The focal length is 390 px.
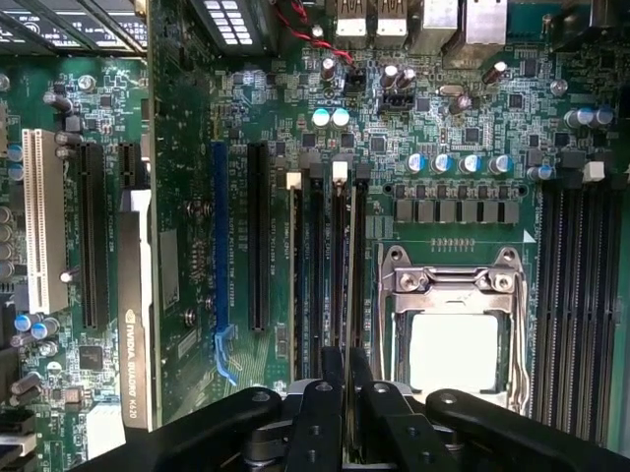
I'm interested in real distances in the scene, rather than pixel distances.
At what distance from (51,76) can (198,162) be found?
98 mm

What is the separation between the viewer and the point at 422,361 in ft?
0.623

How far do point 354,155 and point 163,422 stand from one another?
13.8 centimetres

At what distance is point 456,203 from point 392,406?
4.59 inches

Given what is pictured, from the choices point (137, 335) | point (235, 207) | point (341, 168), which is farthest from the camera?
point (235, 207)

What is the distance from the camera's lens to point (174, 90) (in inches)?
5.22

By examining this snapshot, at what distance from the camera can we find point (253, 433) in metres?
0.094

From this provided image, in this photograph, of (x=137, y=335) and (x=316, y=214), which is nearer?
(x=137, y=335)

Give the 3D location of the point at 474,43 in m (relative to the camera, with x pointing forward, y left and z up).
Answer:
(0.157, -0.066, 0.081)

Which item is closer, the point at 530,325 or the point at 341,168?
the point at 341,168

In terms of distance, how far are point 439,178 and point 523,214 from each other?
0.046 m

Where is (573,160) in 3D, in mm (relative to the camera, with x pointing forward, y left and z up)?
(184, -125, 38)

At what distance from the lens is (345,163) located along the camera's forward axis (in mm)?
171

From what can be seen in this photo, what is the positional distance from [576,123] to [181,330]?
7.85 inches

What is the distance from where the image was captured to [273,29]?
6.62 inches

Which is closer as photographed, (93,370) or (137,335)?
(137,335)

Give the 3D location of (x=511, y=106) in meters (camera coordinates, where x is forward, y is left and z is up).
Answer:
(0.187, -0.096, 0.065)

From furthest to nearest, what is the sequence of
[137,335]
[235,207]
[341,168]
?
1. [235,207]
2. [341,168]
3. [137,335]

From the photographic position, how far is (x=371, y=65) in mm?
185

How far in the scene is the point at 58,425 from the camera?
19.8 cm

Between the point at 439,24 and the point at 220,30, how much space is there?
91mm

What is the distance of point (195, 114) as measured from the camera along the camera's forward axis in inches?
6.02

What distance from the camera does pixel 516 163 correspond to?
18.9cm
